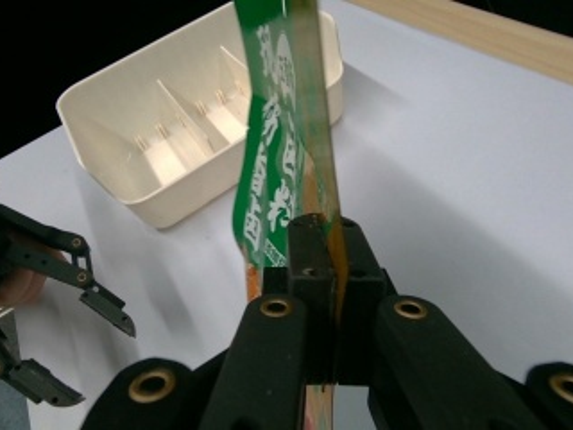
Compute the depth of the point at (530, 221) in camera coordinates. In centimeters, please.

26.8 centimeters.

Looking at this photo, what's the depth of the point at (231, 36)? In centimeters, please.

40.3 centimeters.

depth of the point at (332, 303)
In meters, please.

0.077 meters.

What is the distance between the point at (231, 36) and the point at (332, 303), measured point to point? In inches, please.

15.3 inches.

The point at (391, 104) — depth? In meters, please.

0.377 meters.

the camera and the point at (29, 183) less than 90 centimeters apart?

Yes.

